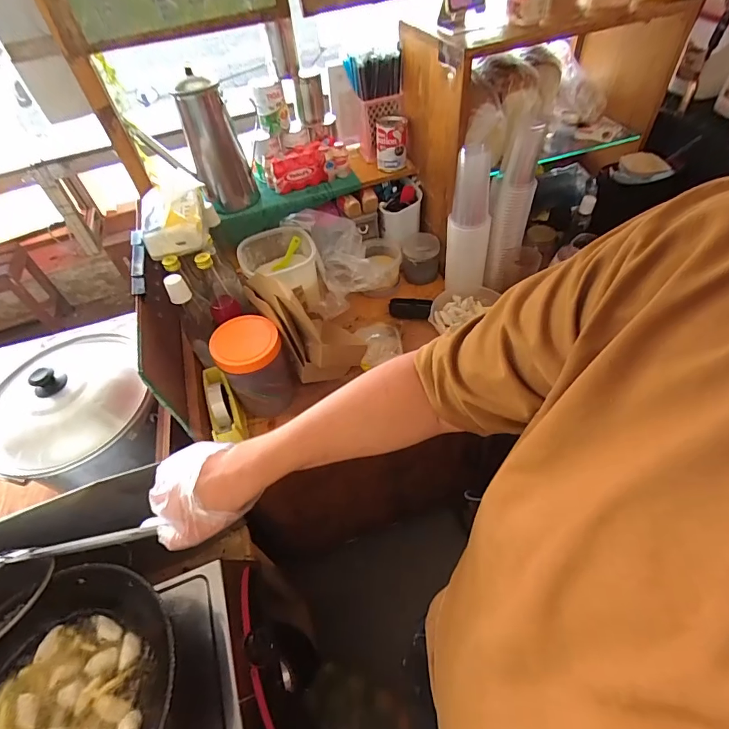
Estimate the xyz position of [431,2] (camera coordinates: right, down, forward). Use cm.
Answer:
(11.9, -64.6, 74.6)

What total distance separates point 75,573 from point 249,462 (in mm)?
394

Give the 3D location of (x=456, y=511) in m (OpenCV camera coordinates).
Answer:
(0.313, 0.501, 1.427)

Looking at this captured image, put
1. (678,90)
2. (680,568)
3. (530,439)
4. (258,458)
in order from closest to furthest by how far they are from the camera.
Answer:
(680,568), (530,439), (258,458), (678,90)

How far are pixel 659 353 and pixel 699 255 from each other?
0.168ft

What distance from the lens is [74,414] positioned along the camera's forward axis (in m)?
0.744

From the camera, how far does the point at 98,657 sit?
1.906ft

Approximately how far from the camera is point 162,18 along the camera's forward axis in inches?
26.10

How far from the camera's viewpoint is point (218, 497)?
1.392ft

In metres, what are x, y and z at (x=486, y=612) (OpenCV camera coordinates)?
(0.092, 0.187, 0.316)

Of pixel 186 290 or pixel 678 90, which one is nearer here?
pixel 186 290

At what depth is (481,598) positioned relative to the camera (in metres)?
0.328

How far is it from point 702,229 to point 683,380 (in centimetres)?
7.8

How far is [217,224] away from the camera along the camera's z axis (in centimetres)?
91.6

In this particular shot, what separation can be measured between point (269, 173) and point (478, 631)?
0.990 metres

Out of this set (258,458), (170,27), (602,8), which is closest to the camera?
(258,458)

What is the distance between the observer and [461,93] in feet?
2.490

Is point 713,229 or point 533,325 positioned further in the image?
point 533,325

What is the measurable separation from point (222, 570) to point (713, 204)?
30.46 inches

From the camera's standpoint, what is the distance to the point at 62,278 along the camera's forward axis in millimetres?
2349

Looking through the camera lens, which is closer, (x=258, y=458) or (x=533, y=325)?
(x=533, y=325)

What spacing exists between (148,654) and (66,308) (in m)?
2.398

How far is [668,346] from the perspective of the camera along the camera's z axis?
8.57 inches
